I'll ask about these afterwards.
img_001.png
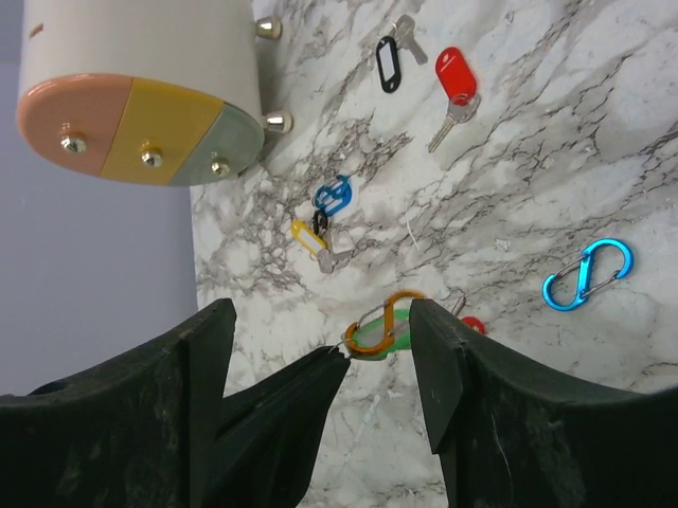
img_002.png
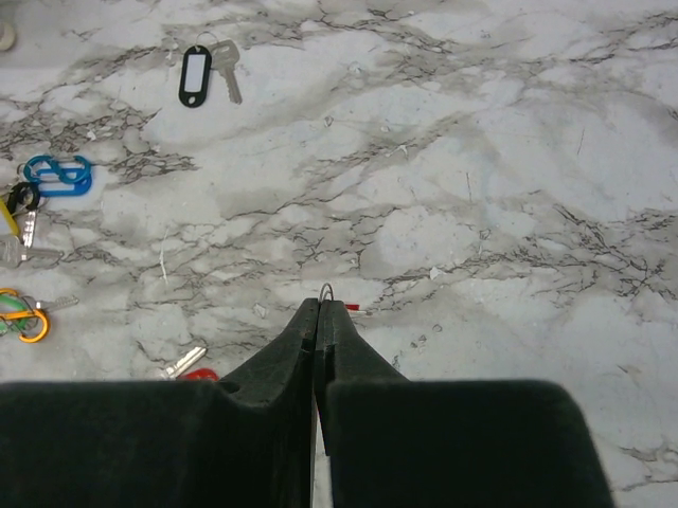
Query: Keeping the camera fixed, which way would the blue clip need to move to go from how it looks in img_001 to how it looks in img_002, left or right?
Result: Left.
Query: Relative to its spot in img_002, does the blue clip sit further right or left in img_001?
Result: Right.
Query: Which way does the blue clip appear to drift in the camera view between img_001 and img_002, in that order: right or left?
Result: Left.
